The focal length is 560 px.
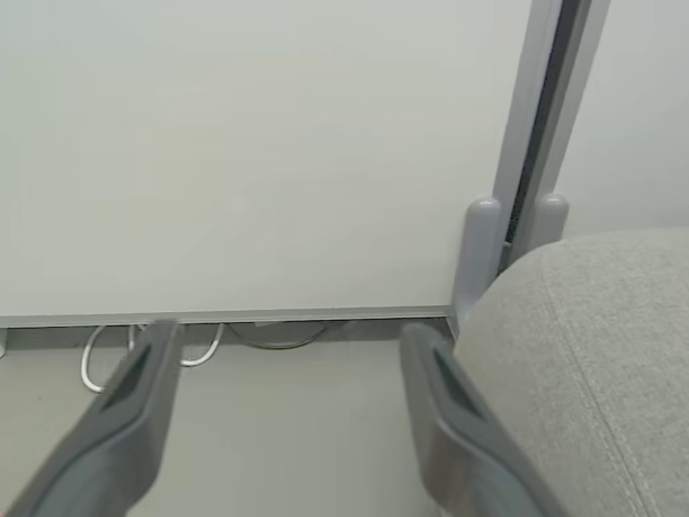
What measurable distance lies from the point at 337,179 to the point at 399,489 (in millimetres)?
360

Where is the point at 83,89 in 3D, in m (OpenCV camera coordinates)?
(-0.269, -0.174, 0.556)

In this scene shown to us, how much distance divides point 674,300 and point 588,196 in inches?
14.94

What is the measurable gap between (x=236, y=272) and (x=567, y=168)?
411mm

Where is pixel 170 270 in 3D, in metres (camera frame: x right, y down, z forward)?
(-0.224, 0.016, 0.687)

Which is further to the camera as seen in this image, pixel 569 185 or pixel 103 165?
pixel 569 185

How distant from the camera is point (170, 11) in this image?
1.726ft

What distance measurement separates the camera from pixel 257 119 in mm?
592

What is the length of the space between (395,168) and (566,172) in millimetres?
199

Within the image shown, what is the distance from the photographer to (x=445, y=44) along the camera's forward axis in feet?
1.864

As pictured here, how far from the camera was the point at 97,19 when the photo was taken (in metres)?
0.522

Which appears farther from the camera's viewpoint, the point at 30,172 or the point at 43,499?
the point at 30,172

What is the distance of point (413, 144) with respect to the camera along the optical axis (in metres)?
0.624

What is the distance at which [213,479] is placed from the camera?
1.977ft

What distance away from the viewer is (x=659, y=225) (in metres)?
0.709

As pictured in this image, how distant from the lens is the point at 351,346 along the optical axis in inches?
31.61

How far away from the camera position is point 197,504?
576mm

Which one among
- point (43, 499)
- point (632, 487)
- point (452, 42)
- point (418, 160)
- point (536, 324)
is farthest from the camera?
point (418, 160)

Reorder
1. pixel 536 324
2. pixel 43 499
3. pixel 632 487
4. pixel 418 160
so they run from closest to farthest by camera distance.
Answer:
pixel 43 499 → pixel 632 487 → pixel 536 324 → pixel 418 160

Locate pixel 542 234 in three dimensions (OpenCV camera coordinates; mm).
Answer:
(239, -27, 700)

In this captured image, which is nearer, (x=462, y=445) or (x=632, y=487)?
(x=462, y=445)

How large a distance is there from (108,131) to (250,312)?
289 mm

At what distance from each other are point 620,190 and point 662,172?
4.7 cm
